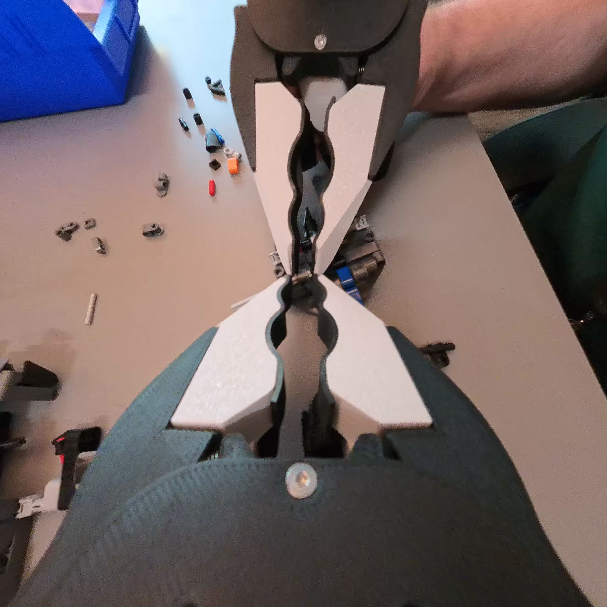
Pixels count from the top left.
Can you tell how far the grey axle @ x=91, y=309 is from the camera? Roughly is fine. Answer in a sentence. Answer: The camera is separated from the grey axle @ x=91, y=309 by 189 mm.
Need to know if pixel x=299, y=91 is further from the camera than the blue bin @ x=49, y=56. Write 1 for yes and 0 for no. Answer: 0
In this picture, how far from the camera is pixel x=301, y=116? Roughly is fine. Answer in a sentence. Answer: Pixel x=301, y=116 has a depth from the camera of 130 mm.
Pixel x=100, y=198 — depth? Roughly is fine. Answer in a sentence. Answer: The distance between the lens and pixel x=100, y=198 is 233 mm.
